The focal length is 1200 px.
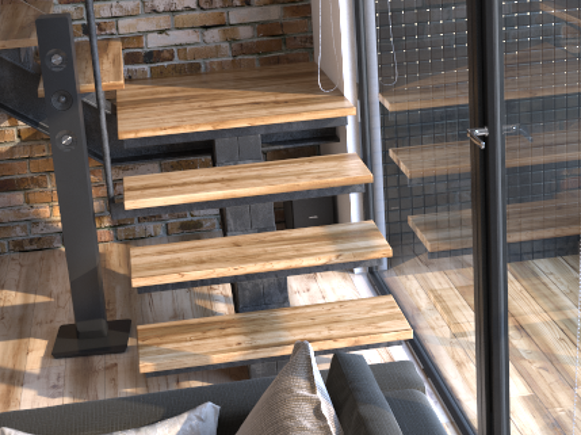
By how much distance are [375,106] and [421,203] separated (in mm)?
672

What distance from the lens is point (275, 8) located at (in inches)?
205

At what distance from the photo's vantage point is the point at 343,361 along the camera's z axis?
8.43 feet

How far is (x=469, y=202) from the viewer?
10.8 ft

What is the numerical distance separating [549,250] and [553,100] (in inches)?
14.0

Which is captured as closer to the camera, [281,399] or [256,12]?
[281,399]

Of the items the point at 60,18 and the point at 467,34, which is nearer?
the point at 467,34

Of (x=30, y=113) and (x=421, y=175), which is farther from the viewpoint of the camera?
(x=30, y=113)

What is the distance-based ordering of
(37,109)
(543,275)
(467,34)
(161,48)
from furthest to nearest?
(161,48)
(37,109)
(467,34)
(543,275)

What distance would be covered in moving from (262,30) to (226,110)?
0.80 m

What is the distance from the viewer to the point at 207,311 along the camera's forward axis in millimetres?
4628

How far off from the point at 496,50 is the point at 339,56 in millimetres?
1774

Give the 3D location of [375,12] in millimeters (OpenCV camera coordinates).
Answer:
(302, -723, 4213)

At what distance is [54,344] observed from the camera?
14.4 ft

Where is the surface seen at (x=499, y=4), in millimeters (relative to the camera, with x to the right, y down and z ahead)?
(503, -512, 2869)

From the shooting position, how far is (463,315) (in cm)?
349

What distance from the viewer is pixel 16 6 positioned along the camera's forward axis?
496 centimetres

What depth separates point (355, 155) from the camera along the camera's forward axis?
14.8ft

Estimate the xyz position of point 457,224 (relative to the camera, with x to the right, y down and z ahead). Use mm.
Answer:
(477, 19, 3442)

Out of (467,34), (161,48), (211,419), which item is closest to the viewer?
(211,419)

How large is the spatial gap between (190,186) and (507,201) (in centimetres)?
158

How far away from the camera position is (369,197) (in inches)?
186

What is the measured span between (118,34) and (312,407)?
3.09 meters
